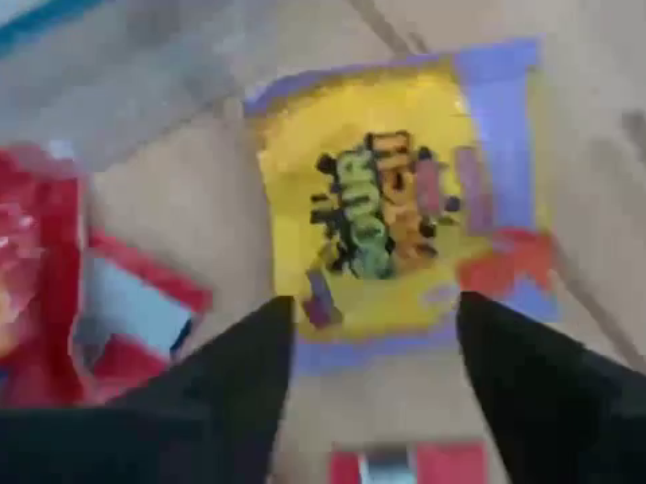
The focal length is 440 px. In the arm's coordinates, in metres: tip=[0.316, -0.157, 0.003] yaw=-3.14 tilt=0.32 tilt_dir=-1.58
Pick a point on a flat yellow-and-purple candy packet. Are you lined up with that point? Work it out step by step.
Flat yellow-and-purple candy packet: at (399, 209)
Spot straight below the gripper: (377, 305)
Error right in the image ≈ 0.005 m
Error up in the image ≈ 0.028 m
Image right, in the arm's axes = (cos(yaw), sin(yaw)) = (cos(-3.14), sin(-3.14)) = (-1.000, -0.002)
Image up, in the arm's axes = (-sin(yaw), cos(yaw)) = (0.002, -1.000)
Move = error right * image right + error up * image up = 0.005 * (-1.000, -0.002) + 0.028 * (0.002, -1.000) = (-0.005, -0.028) m
Goal = tip + move = (0.316, -0.157) + (-0.005, -0.028) = (0.311, -0.185) m
Distance to move = sqrt((-0.005)^2 + (-0.028)^2) = 0.028 m
Lined up (within 0.02 m)? 0.028 >= 0.02, so no
